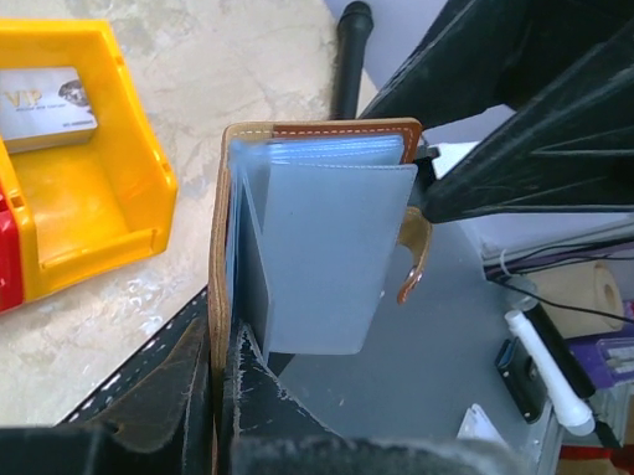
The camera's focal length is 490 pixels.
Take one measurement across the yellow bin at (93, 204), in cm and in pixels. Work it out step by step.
Physical span ≈ 18.0 cm
Edges: (27, 20), (110, 268)
Span in pixels = sqrt((110 - 27)^2 + (268 - 20)^2) = 262 px
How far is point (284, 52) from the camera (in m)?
0.61
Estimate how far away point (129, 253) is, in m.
0.38
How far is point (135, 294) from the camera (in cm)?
40.8
